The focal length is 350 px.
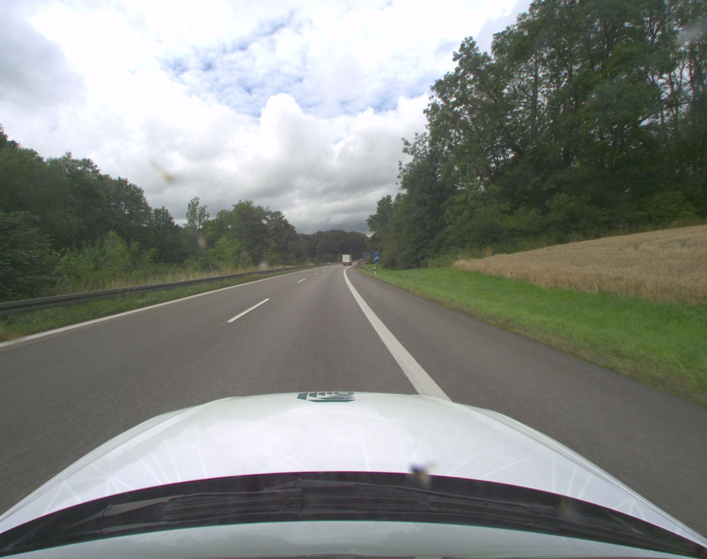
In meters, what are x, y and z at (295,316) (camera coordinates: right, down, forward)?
(-1.72, 1.03, 9.87)

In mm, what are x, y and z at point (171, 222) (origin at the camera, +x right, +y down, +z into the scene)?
(-36949, -11317, 66475)

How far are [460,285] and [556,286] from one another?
362 centimetres

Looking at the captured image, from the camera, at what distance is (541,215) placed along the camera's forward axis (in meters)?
35.7

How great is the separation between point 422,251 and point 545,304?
30541 millimetres

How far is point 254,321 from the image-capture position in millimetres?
8966

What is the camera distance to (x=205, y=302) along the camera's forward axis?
44.3 ft

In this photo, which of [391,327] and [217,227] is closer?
[391,327]

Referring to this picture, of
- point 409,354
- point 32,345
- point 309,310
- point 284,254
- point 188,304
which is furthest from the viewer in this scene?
point 284,254

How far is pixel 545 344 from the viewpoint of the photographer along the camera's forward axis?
6636 mm

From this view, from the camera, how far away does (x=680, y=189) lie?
109 feet

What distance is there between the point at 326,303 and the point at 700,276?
1059 centimetres

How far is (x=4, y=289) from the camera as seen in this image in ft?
29.5

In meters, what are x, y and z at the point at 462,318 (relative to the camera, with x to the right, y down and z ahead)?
(2.75, 0.98, 9.38)

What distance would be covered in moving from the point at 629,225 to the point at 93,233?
66043mm

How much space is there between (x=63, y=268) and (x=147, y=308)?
408 centimetres

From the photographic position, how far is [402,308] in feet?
37.9

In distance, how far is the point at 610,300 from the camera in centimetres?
1040

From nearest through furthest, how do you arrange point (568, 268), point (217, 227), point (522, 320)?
point (522, 320) → point (568, 268) → point (217, 227)

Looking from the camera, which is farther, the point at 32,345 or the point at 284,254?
the point at 284,254

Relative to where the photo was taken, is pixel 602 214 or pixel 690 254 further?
pixel 602 214

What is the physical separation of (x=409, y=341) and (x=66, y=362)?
5788 mm

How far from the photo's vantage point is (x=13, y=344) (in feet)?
20.8
